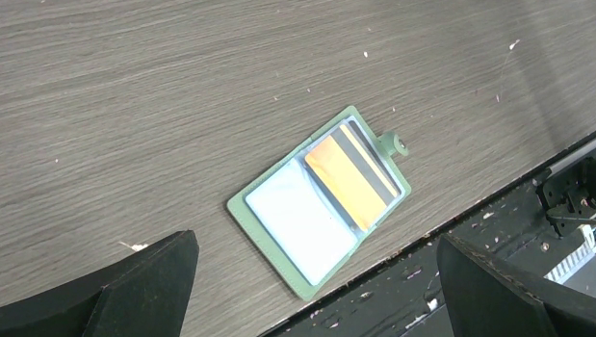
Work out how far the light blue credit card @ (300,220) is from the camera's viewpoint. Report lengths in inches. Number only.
13.7

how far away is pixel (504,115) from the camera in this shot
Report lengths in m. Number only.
0.486

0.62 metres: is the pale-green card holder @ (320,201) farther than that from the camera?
nope

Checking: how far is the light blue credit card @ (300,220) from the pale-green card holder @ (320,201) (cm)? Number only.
2.5

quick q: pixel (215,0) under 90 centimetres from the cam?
yep

